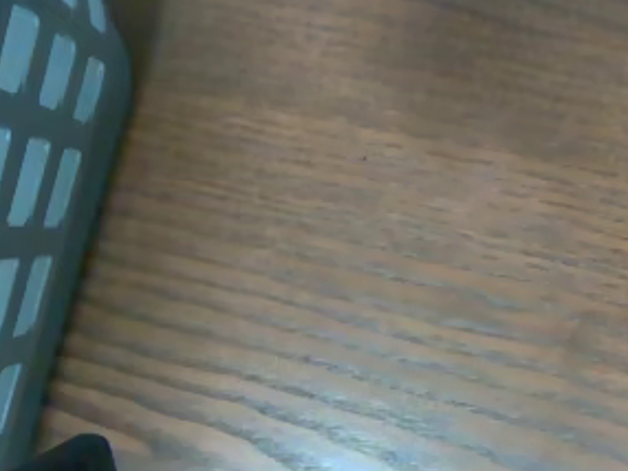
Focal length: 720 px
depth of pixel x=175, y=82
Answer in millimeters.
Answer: around 302 millimeters
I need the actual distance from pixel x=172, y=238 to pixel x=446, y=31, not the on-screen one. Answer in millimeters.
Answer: around 136 millimeters
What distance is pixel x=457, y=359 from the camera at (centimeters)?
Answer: around 27.3 centimeters
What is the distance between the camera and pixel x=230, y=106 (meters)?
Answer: around 0.297 meters
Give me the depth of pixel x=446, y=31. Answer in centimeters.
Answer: around 28.0 centimeters
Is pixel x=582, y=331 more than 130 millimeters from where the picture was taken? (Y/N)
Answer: Y
